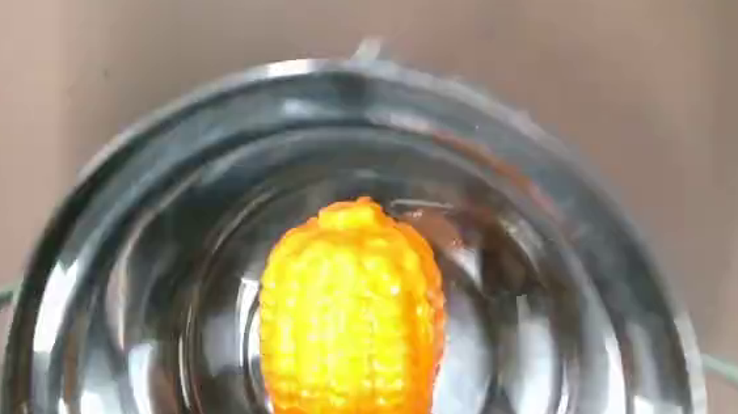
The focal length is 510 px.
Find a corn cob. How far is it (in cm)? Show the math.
Pixel: (349, 328)
Opposite edges: (264, 379), (434, 379)
Apparent size = 434 - 264 = 170 px
Real size ≈ 3.9 cm
Depth = focal length * real size / apparent size = 510 * 3.9 / 170 = 11.7 cm
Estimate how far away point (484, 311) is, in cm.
24.1
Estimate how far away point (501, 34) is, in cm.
29.0
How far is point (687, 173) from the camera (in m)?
0.281
